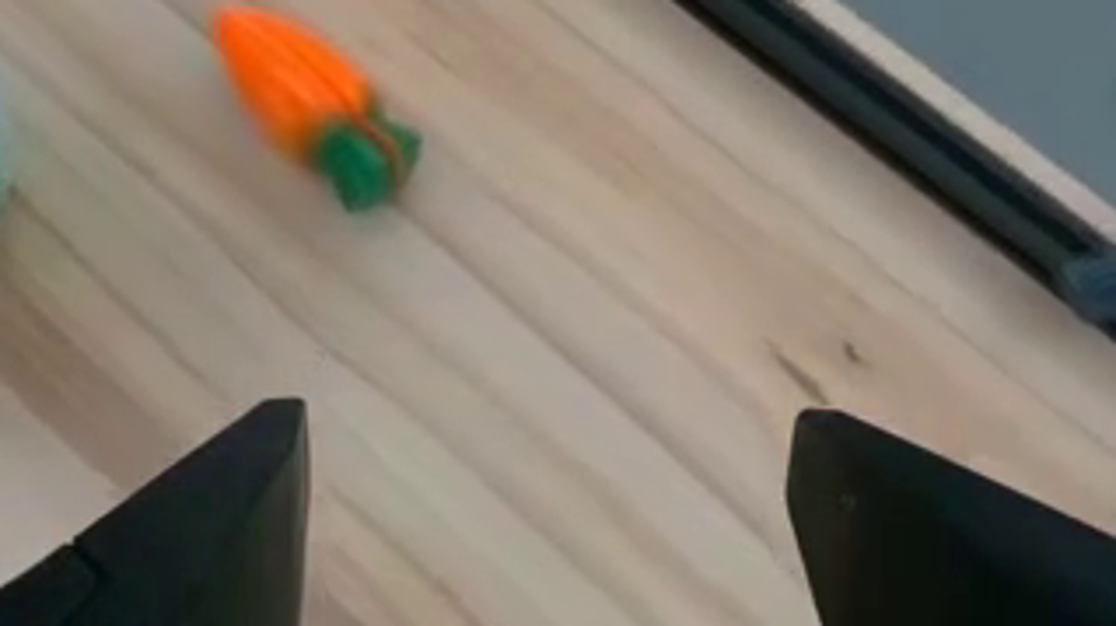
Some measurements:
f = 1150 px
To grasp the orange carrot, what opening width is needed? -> approximately 40 millimetres
